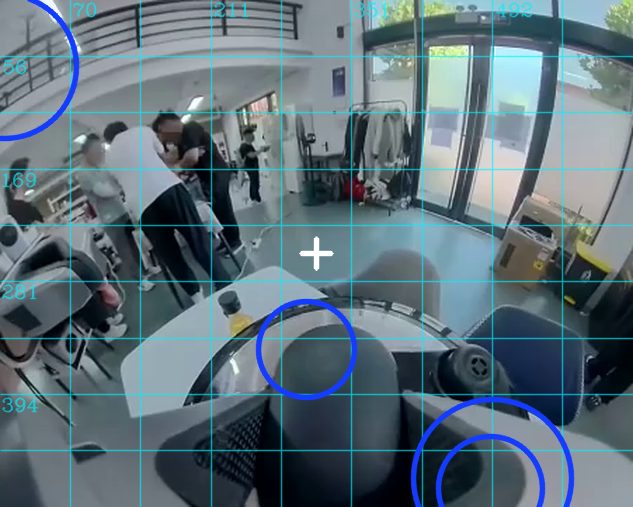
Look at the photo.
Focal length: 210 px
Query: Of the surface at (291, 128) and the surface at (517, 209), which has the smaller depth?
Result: surface at (517, 209)
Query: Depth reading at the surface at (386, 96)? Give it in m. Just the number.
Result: 3.04
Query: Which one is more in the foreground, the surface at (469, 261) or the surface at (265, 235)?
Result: surface at (469, 261)
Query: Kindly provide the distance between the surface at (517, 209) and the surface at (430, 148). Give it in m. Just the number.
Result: 1.52
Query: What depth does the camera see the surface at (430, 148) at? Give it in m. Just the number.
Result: 2.86
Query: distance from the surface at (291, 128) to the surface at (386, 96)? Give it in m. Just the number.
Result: 2.02
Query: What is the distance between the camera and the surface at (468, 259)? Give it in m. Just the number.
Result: 2.10
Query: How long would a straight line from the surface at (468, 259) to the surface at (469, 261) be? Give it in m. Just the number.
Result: 0.06
